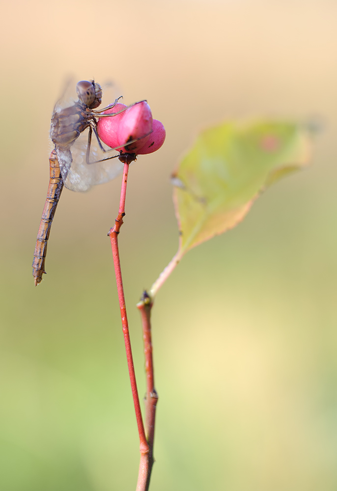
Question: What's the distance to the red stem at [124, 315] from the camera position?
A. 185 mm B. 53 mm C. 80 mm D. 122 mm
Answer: C. 80 mm

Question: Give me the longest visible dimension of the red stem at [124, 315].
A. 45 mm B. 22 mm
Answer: A. 45 mm

